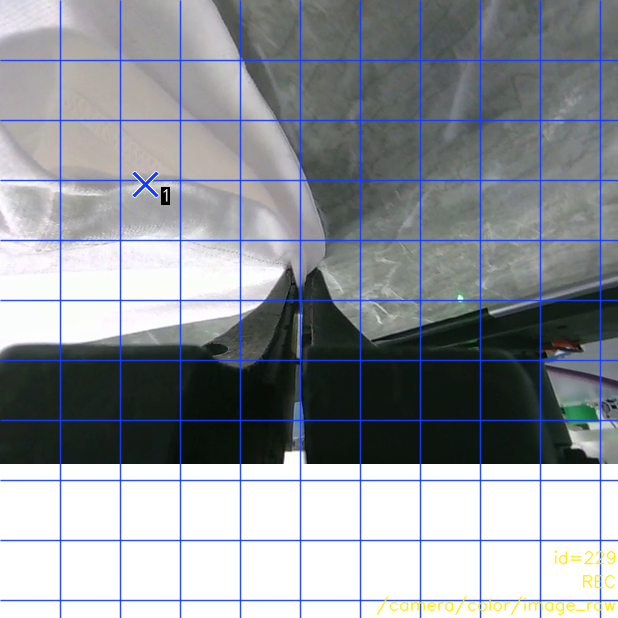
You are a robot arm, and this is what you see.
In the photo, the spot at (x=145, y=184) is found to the left of the gripper.
